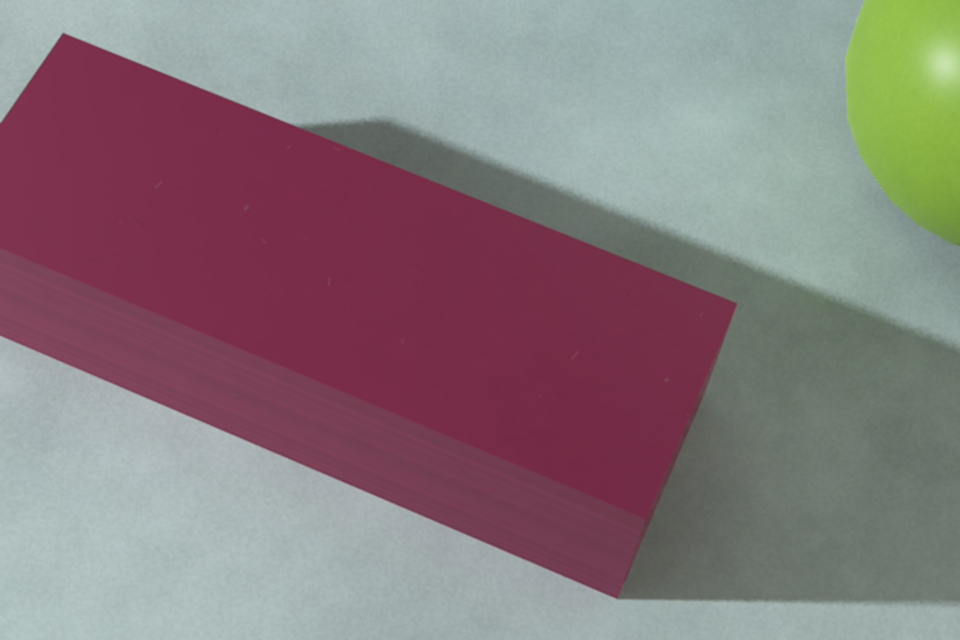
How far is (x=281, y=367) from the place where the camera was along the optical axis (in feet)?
1.144

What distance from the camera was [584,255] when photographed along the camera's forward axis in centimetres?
36.4

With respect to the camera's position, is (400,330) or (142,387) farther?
(142,387)

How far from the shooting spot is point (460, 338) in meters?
0.353

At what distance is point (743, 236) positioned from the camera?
41.2 centimetres

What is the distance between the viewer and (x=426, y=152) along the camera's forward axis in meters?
0.417

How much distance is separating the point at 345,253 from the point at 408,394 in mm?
31

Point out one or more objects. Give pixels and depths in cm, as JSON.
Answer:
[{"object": "block", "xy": [348, 312], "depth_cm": 35.4}]

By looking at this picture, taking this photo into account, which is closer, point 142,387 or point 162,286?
point 162,286

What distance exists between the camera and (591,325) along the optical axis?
0.357m

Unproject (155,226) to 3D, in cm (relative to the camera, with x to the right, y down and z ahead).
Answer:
(-5.8, -1.7, 36.0)

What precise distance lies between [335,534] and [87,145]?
85 millimetres

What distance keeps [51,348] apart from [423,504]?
7.8 centimetres

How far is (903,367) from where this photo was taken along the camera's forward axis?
15.72 inches

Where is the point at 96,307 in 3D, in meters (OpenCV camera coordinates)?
(-0.069, -0.002, 0.360)

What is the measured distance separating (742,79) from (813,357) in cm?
6.9

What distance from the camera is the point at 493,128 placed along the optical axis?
0.421 m
